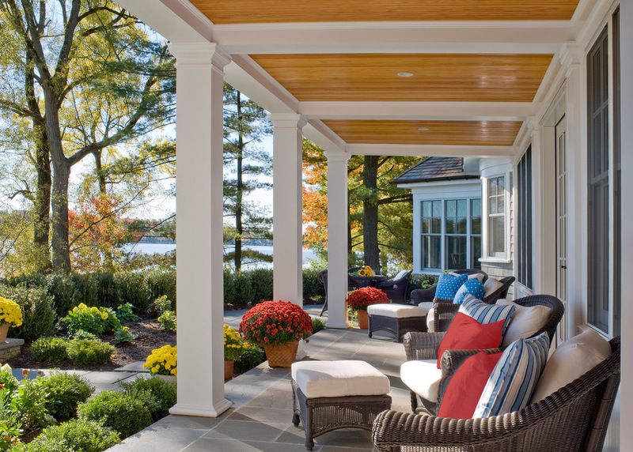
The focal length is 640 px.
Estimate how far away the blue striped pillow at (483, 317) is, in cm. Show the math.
Edges: (464, 298), (510, 322)
Real size ≈ 34.8 cm
Size in the image = sqrt((510 - 464)^2 + (322 - 298)^2) = 52 px
Depth = focal length * real size / size in the image = 640 * 34.8 / 52 = 428.3 cm
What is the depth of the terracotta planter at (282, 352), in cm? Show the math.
Edges: (264, 349), (298, 349)
Real size ≈ 34.5 cm
Size in the image = 298 - 264 = 34 px
Depth = focal length * real size / size in the image = 640 * 34.5 / 34 = 649.4 cm
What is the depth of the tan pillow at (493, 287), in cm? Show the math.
Edges: (484, 296), (501, 282)
Real size ≈ 25.2 cm
Size in the image = sqrt((501 - 484)^2 + (296 - 282)^2) = 22 px
Depth = focal length * real size / size in the image = 640 * 25.2 / 22 = 733.1 cm
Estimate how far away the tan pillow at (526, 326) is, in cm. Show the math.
Edges: (503, 345), (550, 308)
Real size ≈ 36.2 cm
Size in the image = sqrt((550 - 503)^2 + (345 - 308)^2) = 60 px
Depth = focal length * real size / size in the image = 640 * 36.2 / 60 = 386.1 cm
